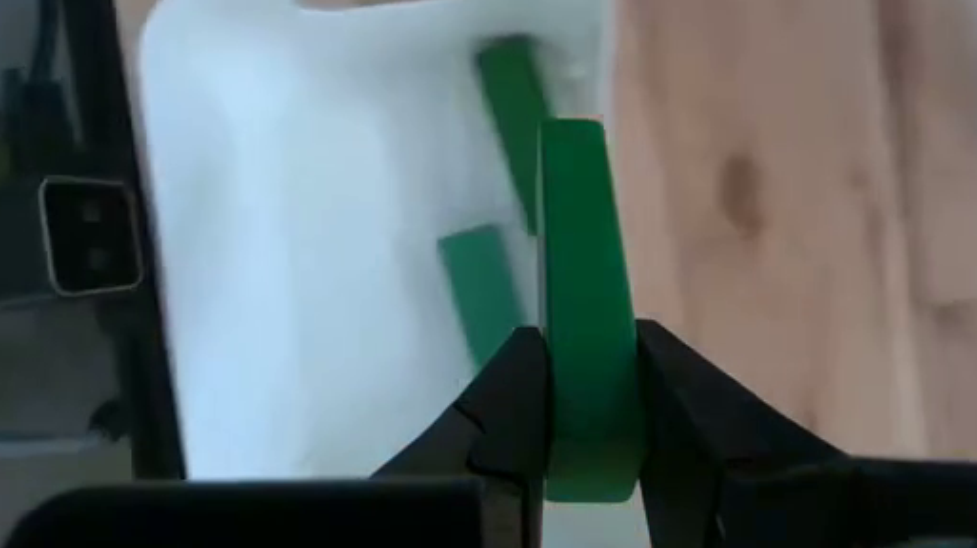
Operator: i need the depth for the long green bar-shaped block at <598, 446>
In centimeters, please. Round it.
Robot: About 8 cm.
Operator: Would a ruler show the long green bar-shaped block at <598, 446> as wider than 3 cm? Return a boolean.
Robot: false
